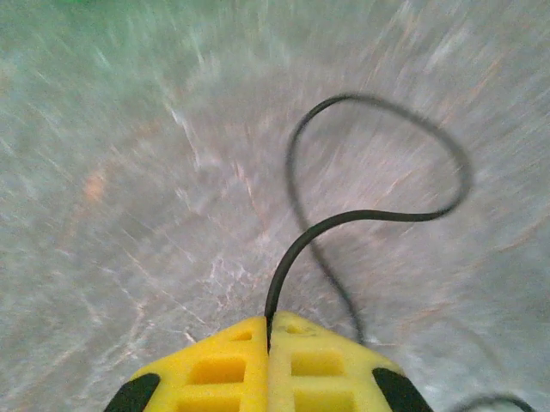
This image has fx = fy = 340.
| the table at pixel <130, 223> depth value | 184 mm |
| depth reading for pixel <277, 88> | 184 mm |
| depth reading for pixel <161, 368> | 64 mm |
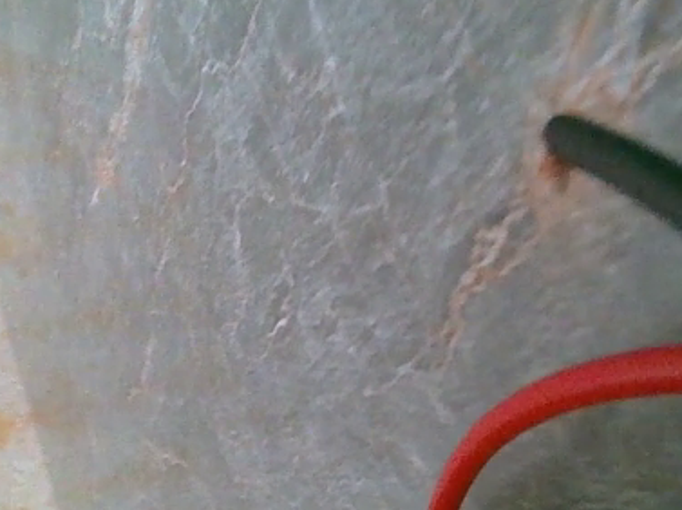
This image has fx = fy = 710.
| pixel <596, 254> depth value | 62 mm |
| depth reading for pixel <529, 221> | 69 mm |
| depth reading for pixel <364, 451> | 107 mm |
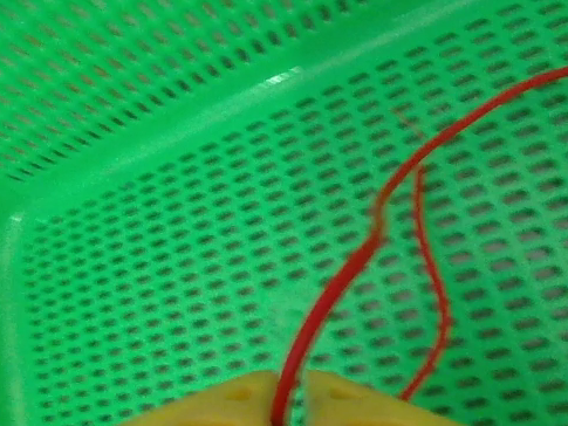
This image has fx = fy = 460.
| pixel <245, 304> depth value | 185 mm |
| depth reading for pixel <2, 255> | 234 mm |
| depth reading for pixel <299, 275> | 179 mm |
